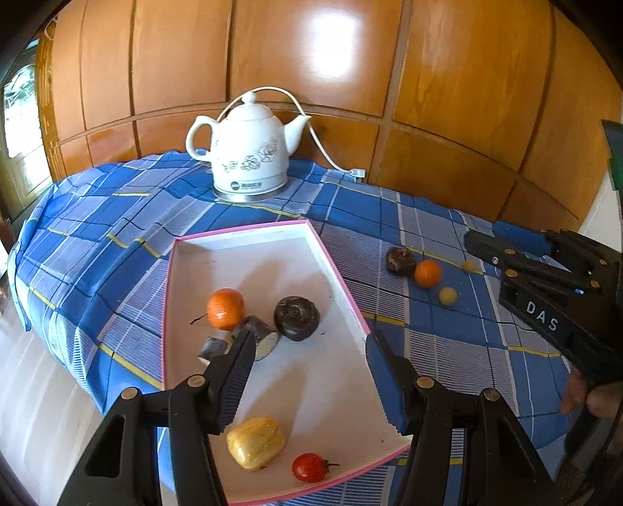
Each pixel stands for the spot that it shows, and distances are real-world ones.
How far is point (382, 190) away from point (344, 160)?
11.9 centimetres

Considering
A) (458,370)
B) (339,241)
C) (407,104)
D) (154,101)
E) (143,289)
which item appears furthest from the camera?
(154,101)

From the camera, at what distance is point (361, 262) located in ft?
1.086

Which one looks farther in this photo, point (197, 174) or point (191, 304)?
point (197, 174)

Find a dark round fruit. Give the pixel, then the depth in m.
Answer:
[296,318], 0.223 m

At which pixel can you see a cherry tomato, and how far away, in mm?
(310, 467), 132 mm

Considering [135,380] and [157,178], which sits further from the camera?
[157,178]

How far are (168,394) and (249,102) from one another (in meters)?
0.437

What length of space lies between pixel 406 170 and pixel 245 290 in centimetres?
47.0

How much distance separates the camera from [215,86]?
435 mm

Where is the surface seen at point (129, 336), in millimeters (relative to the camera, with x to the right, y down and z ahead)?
(-200, 72, 203)

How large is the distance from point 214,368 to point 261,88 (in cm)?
58.1

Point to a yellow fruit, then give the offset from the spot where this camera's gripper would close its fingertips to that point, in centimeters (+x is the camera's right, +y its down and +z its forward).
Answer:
(255, 442), offset (-3.8, 8.7, 0.6)

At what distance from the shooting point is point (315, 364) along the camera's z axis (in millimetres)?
216

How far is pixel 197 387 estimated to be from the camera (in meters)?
0.070

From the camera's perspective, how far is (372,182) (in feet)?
1.808

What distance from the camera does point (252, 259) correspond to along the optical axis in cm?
30.4

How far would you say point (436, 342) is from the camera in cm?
24.8

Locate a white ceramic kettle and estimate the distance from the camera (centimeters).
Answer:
[249, 156], 35.6 centimeters

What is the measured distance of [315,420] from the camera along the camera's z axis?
178mm

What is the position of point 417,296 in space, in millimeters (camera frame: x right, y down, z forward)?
(145, 34, 299)
